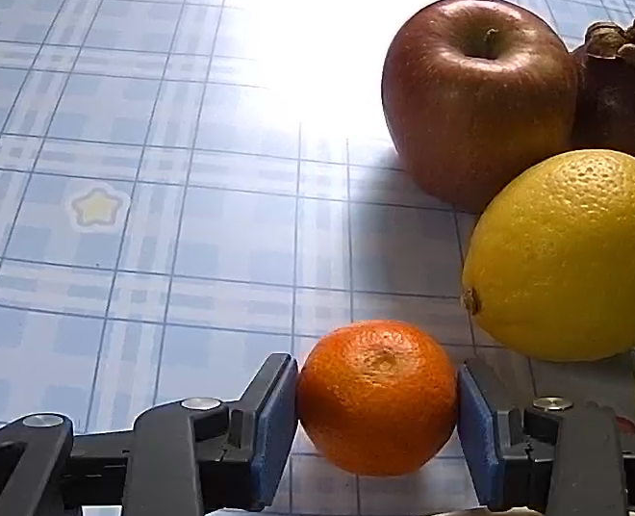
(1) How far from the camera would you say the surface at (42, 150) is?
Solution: 223 mm.
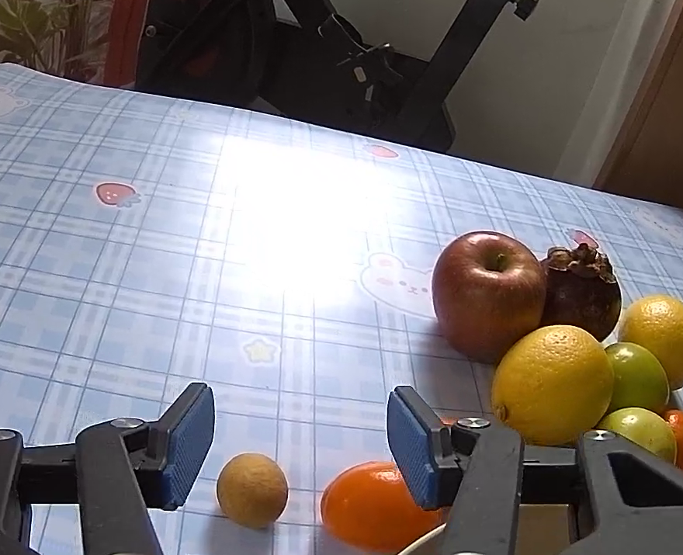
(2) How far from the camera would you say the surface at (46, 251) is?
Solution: 286 mm.
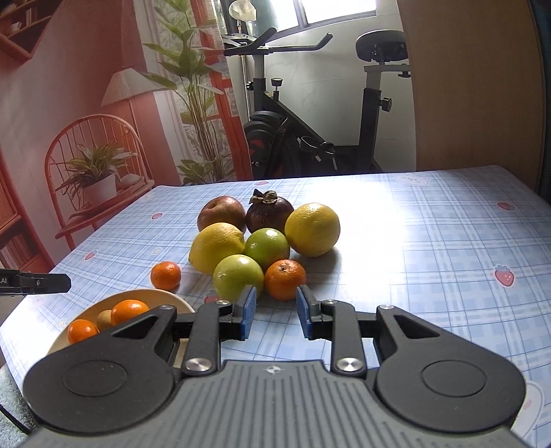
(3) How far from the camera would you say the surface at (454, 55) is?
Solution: 329 mm.
